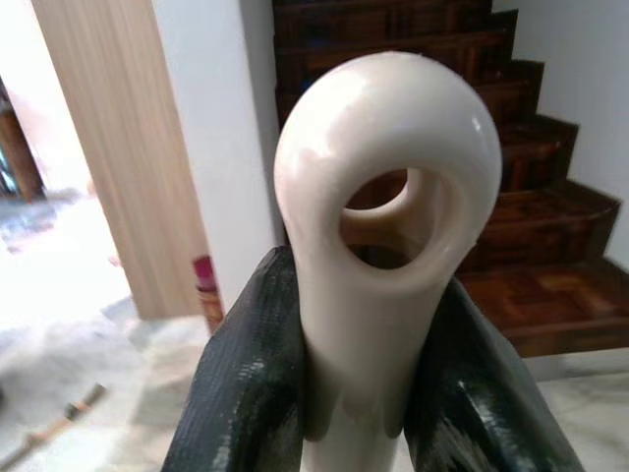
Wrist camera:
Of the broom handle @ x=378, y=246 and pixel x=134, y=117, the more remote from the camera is pixel x=134, y=117.
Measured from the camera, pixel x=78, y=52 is 100.1 cm away.
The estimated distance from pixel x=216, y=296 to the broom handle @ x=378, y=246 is 108.7 cm.
